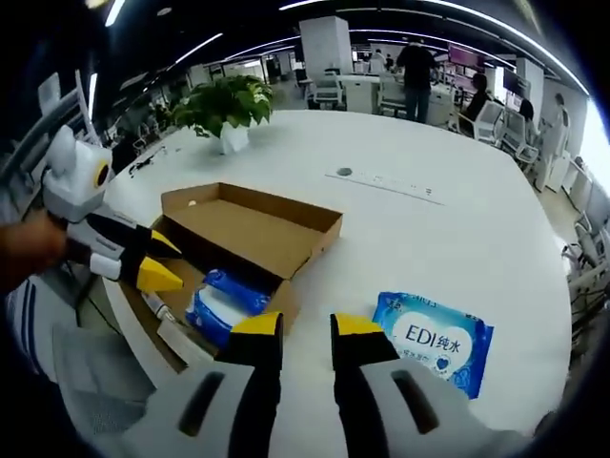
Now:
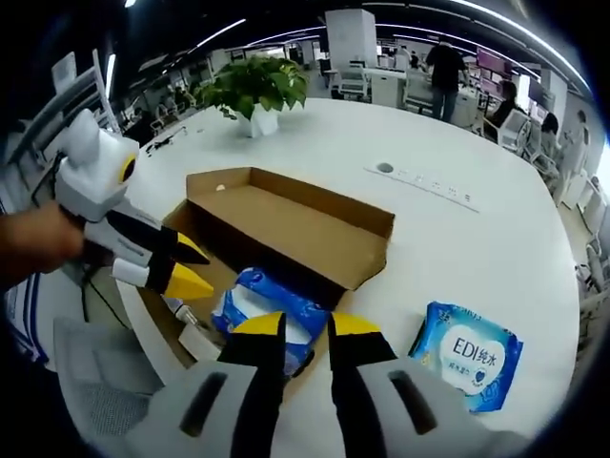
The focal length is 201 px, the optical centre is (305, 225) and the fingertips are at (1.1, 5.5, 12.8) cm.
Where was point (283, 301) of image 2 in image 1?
[240, 296]
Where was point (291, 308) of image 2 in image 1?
[247, 302]
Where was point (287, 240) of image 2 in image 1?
[244, 244]
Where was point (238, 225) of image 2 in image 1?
[205, 234]
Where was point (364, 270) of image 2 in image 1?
[304, 262]
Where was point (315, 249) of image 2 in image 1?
[264, 248]
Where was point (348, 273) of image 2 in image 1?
[288, 265]
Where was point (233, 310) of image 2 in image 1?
[200, 305]
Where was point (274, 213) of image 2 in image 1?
[235, 222]
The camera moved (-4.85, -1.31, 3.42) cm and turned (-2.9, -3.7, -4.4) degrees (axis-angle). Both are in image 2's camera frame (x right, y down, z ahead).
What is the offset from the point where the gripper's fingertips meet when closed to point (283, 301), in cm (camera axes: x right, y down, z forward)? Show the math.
Same point in image 1: (240, 296)
Lens distortion: too large to triangulate
Estimated depth: about 20.2 cm
Right of the camera: about -2.3 cm
Down from the camera: about 8.1 cm
Offset = (right, down, depth) - fingertips = (-2.3, 8.1, 20.2) - (1.1, 5.5, 12.8) = (-3.4, 2.6, 7.4) cm
Between the fingers? no
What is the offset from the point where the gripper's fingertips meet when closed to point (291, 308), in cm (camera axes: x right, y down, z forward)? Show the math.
Same point in image 1: (247, 302)
Lens distortion: too large to triangulate
Estimated depth: about 19.6 cm
Right of the camera: about -1.5 cm
Down from the camera: about 8.6 cm
Offset = (right, down, depth) - fingertips = (-1.5, 8.6, 19.6) - (1.1, 5.5, 12.8) = (-2.6, 3.1, 6.8) cm
Between the fingers? no
